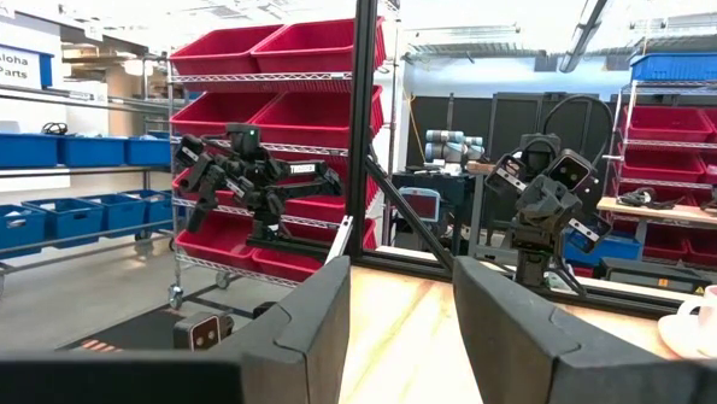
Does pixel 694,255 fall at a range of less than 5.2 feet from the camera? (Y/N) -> N
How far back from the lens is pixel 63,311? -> 7.7 feet
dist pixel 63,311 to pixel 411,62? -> 15.3 feet
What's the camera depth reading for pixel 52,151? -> 9.1 feet
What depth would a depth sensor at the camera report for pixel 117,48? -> 15.7 feet
